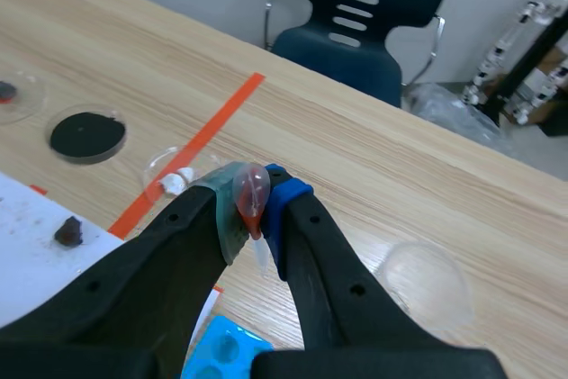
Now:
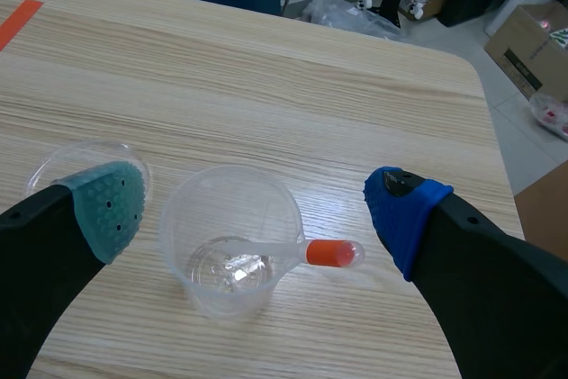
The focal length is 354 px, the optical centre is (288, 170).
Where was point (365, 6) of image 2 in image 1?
[470, 102]
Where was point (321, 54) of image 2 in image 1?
[460, 160]
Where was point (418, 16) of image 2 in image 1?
[521, 122]
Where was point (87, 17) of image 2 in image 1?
[293, 94]
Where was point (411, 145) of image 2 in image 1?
[527, 253]
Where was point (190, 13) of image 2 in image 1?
[363, 106]
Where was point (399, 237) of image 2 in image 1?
on the gripper
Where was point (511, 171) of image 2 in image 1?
out of view
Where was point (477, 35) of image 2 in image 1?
out of view
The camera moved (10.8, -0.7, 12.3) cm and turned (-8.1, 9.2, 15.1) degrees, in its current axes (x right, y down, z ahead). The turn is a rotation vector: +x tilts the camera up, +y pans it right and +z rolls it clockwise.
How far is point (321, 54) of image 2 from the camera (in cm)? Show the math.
Same point in image 1: (460, 160)
Lens distortion: small
Without the rotation = (460, 160) rotated by (8.1, -9.2, -15.1) degrees = (383, 76)
Parallax in x = 383 - 321 = 62 px
Pixels from centre = 383 - 288 = 95 px
Depth = (focal length * move right - pixels from centre * move ahead) / parallax = (354 * 10.8 - 95 * 12.3) / 62 = (3823.2 - 1168.5) / 62 = 2654.7 / 62 = 42.8 cm
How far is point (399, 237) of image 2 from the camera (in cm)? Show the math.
Same point in image 1: it moves with the camera, so can't triangulate
Depth by eye: about 10.9 cm
